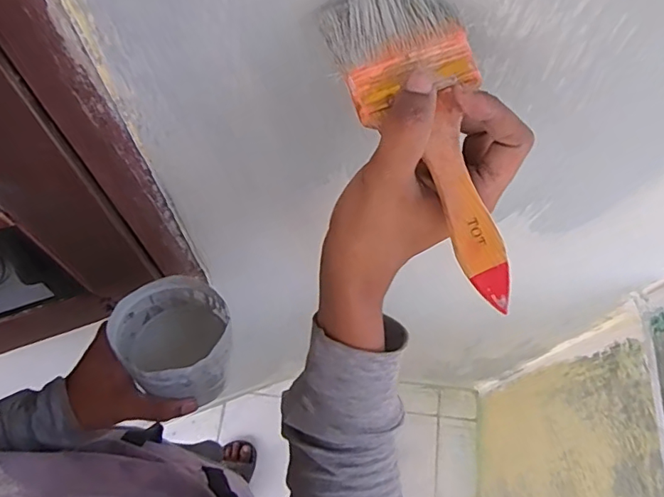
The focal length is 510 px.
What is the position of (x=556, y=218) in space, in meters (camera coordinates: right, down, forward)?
(0.229, -0.031, 0.522)

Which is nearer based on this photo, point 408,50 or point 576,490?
point 408,50

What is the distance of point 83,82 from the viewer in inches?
12.85

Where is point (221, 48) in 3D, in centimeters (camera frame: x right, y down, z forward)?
(-7.0, -12.8, 32.6)

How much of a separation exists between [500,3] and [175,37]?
19.3 cm

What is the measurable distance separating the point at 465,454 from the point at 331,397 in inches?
49.00

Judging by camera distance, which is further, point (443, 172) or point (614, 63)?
point (614, 63)

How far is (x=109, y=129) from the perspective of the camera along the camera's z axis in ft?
1.21

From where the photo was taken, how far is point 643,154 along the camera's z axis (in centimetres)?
41.8

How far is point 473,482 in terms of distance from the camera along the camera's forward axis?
137.1 cm

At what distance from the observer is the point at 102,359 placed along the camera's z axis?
1.448ft

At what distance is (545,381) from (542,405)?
51 millimetres

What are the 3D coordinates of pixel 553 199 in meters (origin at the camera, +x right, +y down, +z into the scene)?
(0.215, -0.048, 0.497)

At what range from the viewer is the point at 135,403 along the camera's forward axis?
0.44 m

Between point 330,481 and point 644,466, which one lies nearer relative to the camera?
point 330,481

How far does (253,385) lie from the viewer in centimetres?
139.3

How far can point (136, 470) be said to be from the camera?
0.45m

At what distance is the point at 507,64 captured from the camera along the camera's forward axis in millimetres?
334

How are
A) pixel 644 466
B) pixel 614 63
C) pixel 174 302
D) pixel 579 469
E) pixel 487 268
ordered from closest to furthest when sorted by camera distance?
pixel 487 268 < pixel 614 63 < pixel 174 302 < pixel 644 466 < pixel 579 469

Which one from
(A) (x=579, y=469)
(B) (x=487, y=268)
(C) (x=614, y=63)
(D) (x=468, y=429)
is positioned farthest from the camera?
(D) (x=468, y=429)

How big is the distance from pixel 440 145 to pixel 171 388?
28.3 centimetres

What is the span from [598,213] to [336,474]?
366 millimetres

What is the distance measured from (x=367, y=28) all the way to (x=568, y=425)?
35.30 inches
